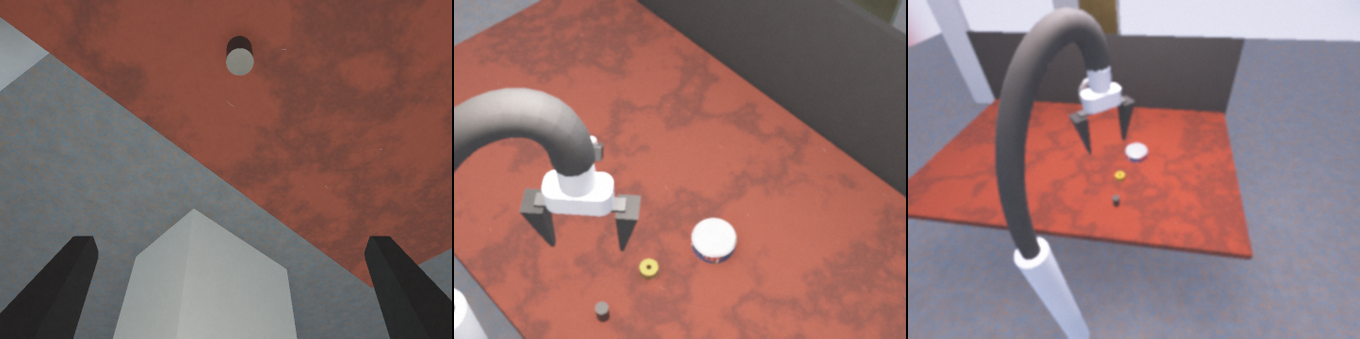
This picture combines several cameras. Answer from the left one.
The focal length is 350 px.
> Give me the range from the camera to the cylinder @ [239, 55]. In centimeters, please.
about 29.0 centimeters
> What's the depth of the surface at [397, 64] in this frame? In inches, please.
about 12.9 inches
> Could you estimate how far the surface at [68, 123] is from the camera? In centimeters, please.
about 130.7 centimeters
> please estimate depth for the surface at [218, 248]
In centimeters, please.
about 150.4 centimeters
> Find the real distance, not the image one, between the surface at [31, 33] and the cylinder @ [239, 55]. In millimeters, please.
about 192 millimeters
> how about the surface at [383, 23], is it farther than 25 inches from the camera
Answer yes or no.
no
